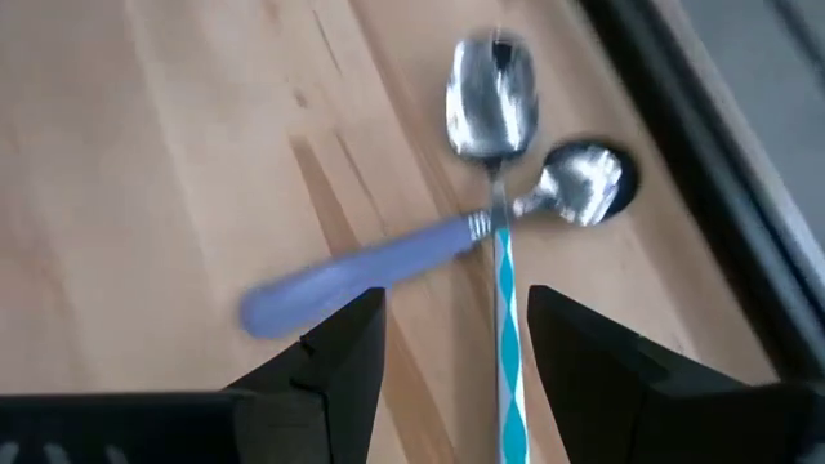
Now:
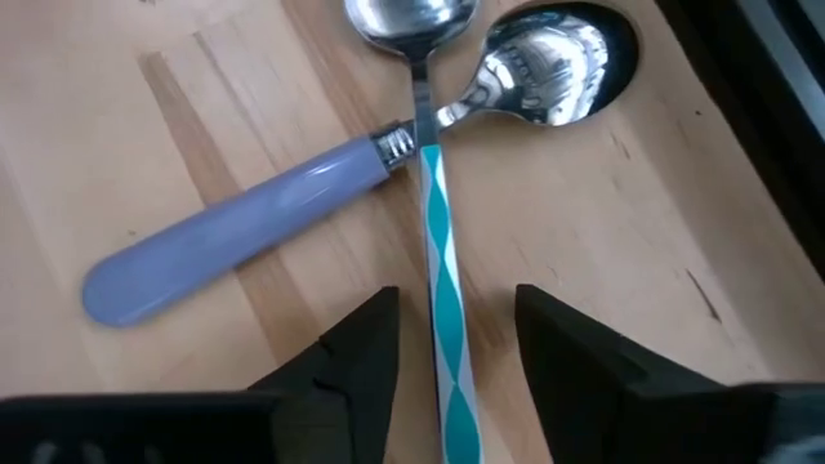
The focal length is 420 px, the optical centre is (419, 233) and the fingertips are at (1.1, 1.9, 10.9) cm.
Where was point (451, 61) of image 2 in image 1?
[517, 170]
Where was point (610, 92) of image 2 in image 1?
[619, 204]
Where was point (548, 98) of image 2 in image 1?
[580, 203]
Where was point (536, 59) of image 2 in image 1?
[574, 177]
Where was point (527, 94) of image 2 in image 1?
[567, 199]
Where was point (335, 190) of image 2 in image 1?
[434, 254]
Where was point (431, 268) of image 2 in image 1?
[499, 317]
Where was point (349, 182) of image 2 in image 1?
[444, 250]
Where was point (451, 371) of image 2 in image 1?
[510, 387]
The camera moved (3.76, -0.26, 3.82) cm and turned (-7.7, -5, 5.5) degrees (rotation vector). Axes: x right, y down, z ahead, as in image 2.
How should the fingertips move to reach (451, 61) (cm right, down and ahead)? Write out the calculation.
Match in image 1: (517, 170)
Lens distortion: small
Without the rotation = (517, 170) rotated by (7.7, 5, -5.5) degrees = (551, 97)
Shift in x = 551 - 451 = 100 px
Pixels from centre = 551 - 419 = 132 px
Depth = (focal length * move right - pixels from centre * move ahead) / shift = (420 * 3.76 - 132 * 3.82) / 100 = (1579.2 - 504.24) / 100 = 1074.96 / 100 = 10.7 cm
Right of the camera = (x - centre x) * depth / focal length = (451 - 419) * 10.7 / 420 = 0.8 cm
Down from the camera = (y - centre y) * depth / focal length = (61 - 233) * 10.7 / 420 = -4.4 cm
Offset = (right, down, depth) - fingertips = (0.8, -4.4, 10.7) - (1.1, 1.9, 10.9) = (-0.3, -6.3, -0.2) cm
Would the fingertips close on that exact spot? no
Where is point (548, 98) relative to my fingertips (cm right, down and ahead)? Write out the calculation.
Match in image 1: (580, 203)
Lens distortion: small
Without the rotation = (580, 203) rotated by (7.7, 5, -5.5) degrees = (621, 125)
Shift in x = 621 - 548 = 73 px
Pixels from centre = 621 - 419 = 202 px
Depth = (focal length * move right - pixels from centre * move ahead) / shift = (420 * 3.76 - 202 * 3.82) / 73 = (1579.2 - 771.64) / 73 = 807.56 / 73 = 11.1 cm
Right of the camera = (x - centre x) * depth / focal length = (548 - 419) * 11.1 / 420 = 3.4 cm
Down from the camera = (y - centre y) * depth / focal length = (98 - 233) * 11.1 / 420 = -3.6 cm
Offset = (right, down, depth) - fingertips = (3.4, -3.6, 11.1) - (1.1, 1.9, 10.9) = (2.3, -5.5, 0.2) cm
Would the fingertips close on that exact spot? no
